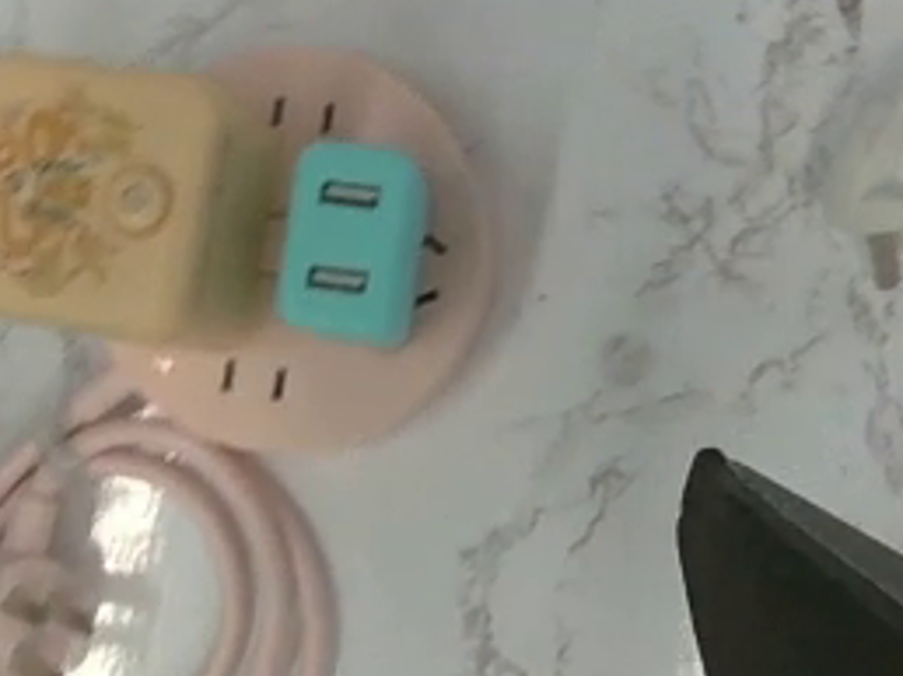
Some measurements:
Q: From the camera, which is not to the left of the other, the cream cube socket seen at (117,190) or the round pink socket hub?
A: the round pink socket hub
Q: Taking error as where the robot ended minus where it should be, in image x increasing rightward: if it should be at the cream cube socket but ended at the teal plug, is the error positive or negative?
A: positive
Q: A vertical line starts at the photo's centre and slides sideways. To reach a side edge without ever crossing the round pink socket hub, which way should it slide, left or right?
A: right
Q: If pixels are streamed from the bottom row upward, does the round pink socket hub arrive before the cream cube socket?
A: yes
